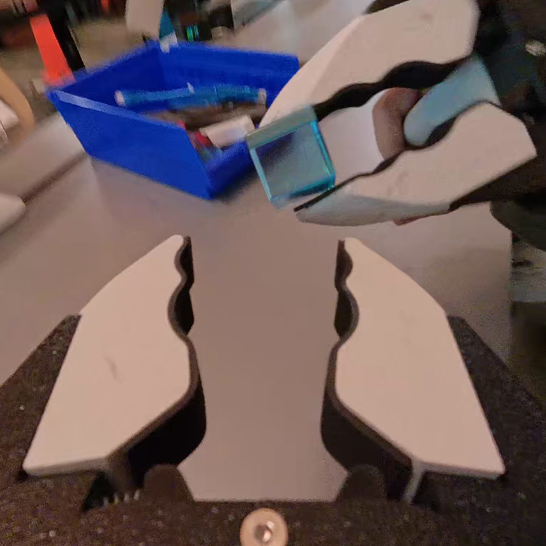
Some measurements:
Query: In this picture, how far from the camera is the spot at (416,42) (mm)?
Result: The depth is 139 millimetres.
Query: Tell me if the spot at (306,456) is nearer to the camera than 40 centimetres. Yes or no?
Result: Yes.
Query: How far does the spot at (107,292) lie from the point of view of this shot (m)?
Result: The camera is 0.097 metres from the spot at (107,292).
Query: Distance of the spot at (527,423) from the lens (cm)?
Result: Roughly 6.8 centimetres from the viewpoint.
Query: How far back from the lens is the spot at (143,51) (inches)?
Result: Maybe 23.9 inches.
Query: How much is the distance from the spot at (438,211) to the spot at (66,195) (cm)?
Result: ~51.3 centimetres
